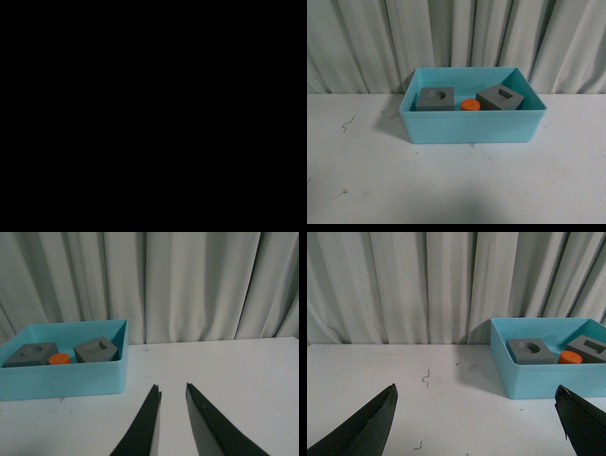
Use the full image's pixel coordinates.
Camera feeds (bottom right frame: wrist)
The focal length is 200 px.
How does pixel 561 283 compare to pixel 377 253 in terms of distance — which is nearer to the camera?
pixel 377 253

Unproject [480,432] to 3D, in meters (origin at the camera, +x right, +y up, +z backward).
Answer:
(0.045, -0.168, -0.366)

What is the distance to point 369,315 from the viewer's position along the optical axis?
1.861 ft

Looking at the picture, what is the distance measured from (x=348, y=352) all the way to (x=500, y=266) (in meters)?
0.501

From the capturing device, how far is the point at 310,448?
60 mm

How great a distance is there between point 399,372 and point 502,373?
0.267m

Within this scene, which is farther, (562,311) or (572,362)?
(562,311)

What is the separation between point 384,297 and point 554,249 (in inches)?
17.80

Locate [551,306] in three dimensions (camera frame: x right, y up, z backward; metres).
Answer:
(0.280, 0.111, -0.571)

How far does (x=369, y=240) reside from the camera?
0.466m

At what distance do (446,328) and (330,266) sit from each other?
1.116 ft

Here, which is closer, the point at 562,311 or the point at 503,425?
the point at 503,425

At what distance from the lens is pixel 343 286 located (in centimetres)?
50.8

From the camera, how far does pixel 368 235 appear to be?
46.1cm

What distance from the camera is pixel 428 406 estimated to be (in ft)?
1.370

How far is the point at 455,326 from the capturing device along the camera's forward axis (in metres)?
0.596

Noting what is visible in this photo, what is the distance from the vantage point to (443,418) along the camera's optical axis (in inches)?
15.44
